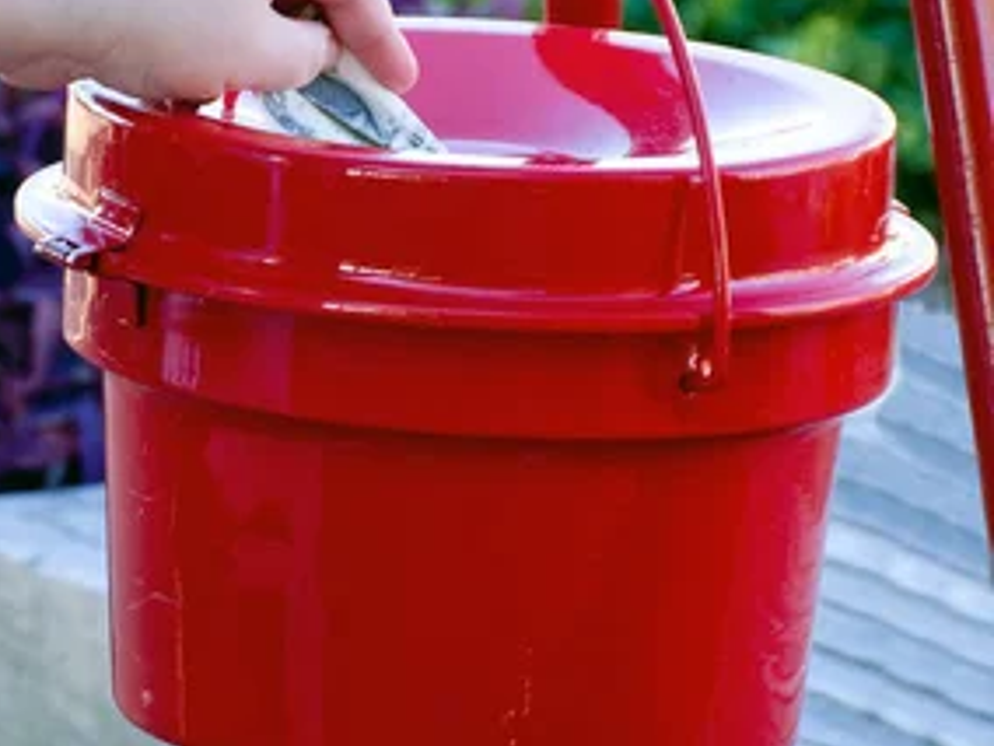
- estimated depth of the bucket lid: 1.40 metres.
- estimated depth of the red donation bucket: 1.41 metres.
- estimated depth of the folded money: 1.48 metres.
- estimated depth of pixel (278, 527): 1.45 metres.
- estimated depth of pixel (554, 418): 1.40 metres.
- estimated depth of pixel (390, 208): 1.41 metres.
- depth of pixel (358, 422): 1.42 metres.
